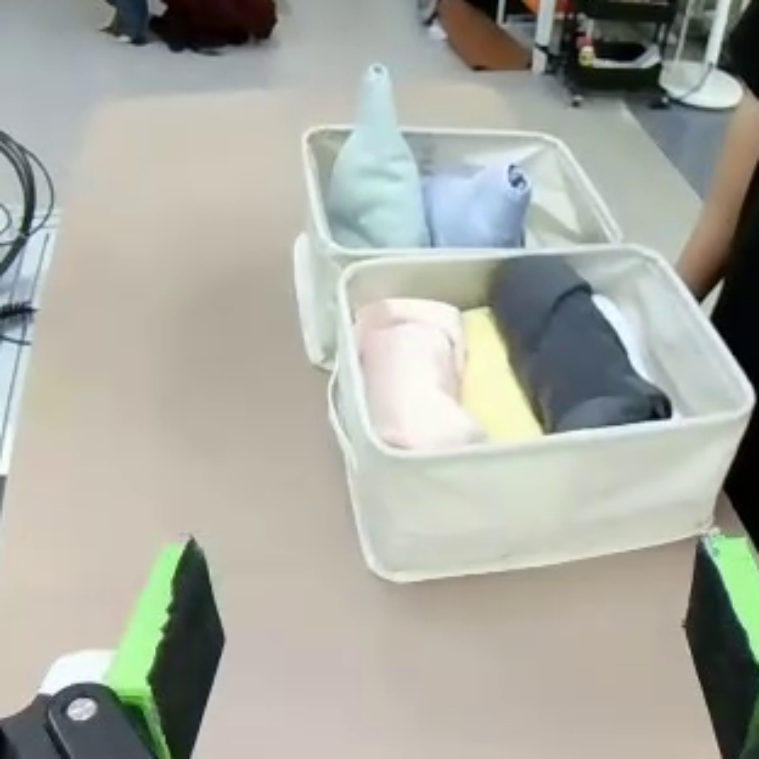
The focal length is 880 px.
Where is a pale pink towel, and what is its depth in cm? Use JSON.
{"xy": [407, 339], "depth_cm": 70.1}
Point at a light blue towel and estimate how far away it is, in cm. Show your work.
Location: (375, 210)
Edge pixels: (334, 166), (411, 155)
Apparent size = √((411 - 334)² + (166 - 155)²) = 78 px
Physical size ≈ 7.8 cm
Depth = focal length × physical size / apparent size = 880 × 7.8 / 78 = 88.0 cm
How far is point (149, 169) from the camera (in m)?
1.05
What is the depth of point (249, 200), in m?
1.00
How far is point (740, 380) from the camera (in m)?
0.62
